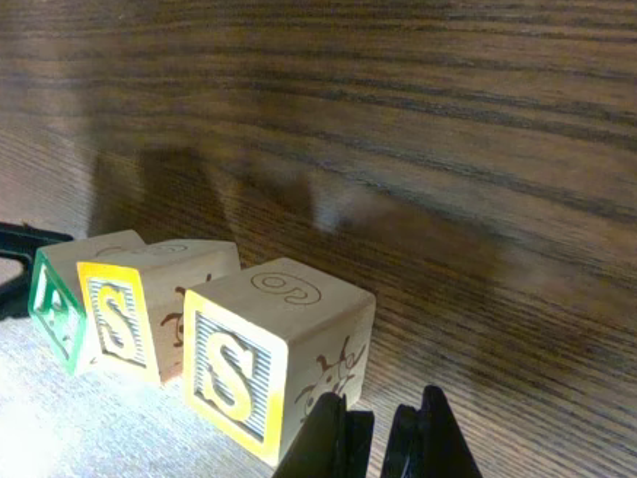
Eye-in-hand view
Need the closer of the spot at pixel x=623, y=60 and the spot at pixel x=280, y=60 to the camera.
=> The spot at pixel x=623, y=60
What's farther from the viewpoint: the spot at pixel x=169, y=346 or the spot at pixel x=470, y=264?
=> The spot at pixel x=169, y=346
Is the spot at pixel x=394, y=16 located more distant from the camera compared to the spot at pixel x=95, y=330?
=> No
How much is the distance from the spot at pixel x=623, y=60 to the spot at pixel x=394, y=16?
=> 0.044 metres
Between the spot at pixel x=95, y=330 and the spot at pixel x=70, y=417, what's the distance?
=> 0.141 metres
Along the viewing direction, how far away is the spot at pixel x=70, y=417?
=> 0.241 metres
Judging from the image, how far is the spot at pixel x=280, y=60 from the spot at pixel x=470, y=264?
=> 0.066 metres
